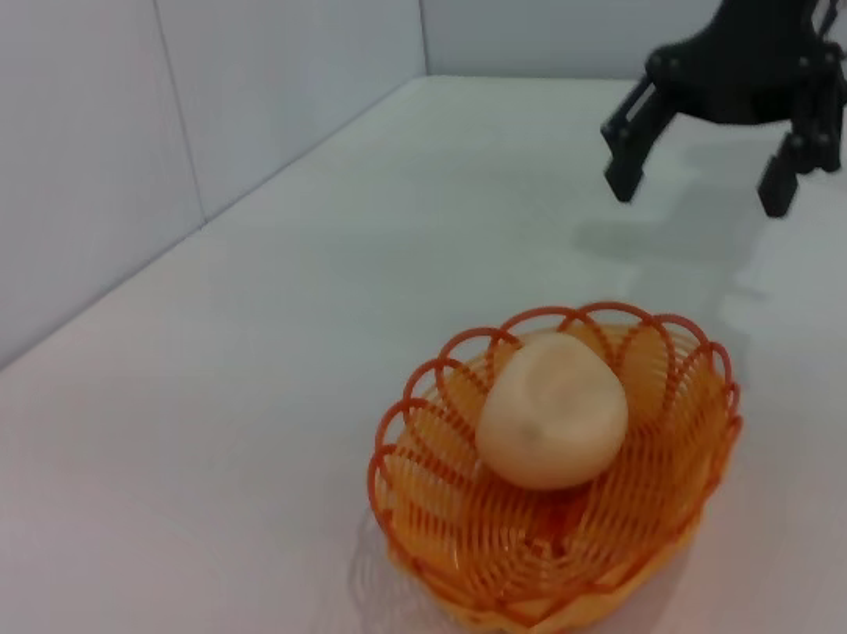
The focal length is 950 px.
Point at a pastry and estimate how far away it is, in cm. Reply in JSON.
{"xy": [553, 411], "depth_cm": 37.2}
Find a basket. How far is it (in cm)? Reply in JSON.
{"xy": [452, 508], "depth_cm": 36.4}
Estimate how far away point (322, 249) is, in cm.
62.7
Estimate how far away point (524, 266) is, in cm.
58.5
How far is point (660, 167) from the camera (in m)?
0.721
